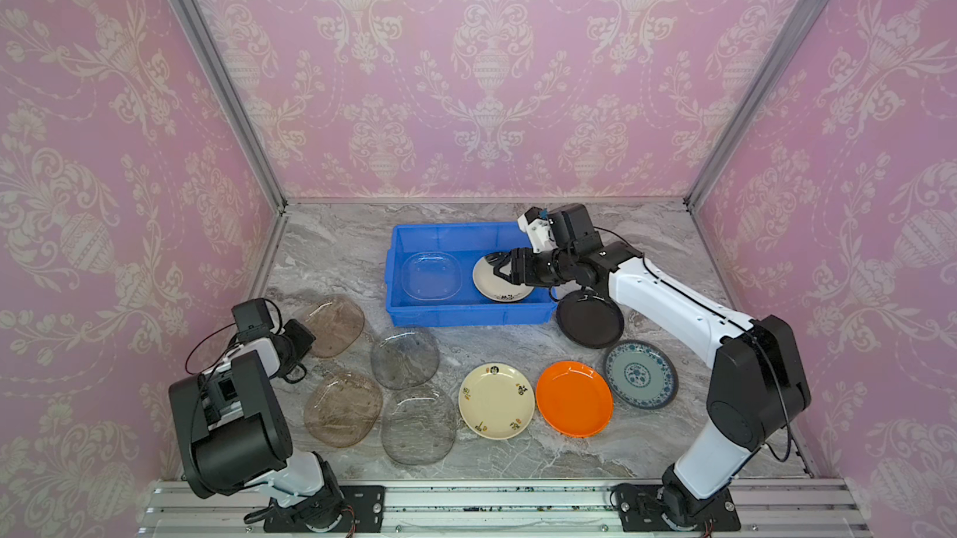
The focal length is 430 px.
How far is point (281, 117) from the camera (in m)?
1.069
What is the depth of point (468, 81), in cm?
98.8
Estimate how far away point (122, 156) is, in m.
0.716
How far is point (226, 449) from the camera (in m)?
0.446
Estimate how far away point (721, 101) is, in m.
1.028
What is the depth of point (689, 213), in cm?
125.2
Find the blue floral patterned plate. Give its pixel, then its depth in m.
(640, 374), 0.907 m
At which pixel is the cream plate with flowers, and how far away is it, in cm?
(496, 401), 86.6 cm
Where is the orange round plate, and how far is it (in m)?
(574, 400), 0.862 m
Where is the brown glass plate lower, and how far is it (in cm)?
(341, 409), 87.0 cm
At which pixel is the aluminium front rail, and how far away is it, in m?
(529, 525), 0.740 m
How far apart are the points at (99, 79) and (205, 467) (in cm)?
61.2
